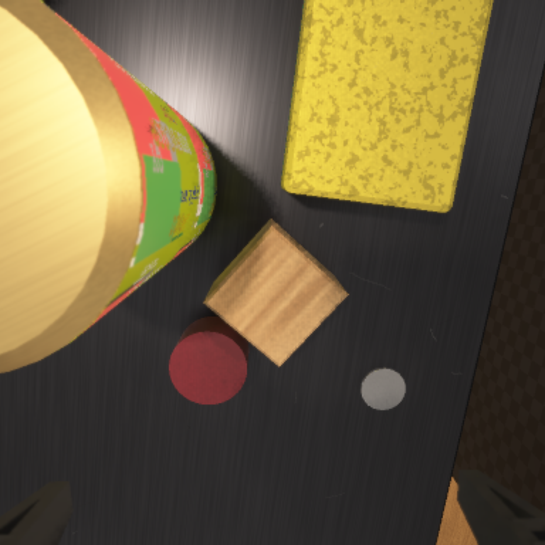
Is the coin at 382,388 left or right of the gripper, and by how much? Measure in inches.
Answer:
2.1 in to the right
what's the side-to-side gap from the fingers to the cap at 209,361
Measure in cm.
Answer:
2.2 cm to the left
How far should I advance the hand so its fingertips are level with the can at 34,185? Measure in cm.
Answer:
about 0.8 cm
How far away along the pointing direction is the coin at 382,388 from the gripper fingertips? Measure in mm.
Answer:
about 124 mm
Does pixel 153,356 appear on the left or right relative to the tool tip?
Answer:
left
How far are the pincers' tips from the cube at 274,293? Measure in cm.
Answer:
about 9.2 cm
